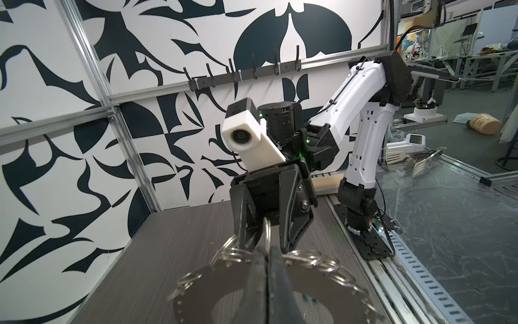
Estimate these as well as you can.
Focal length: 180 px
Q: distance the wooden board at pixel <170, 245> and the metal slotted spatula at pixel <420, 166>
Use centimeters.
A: About 94.2 centimeters.
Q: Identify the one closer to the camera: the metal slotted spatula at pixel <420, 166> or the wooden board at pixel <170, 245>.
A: The wooden board.
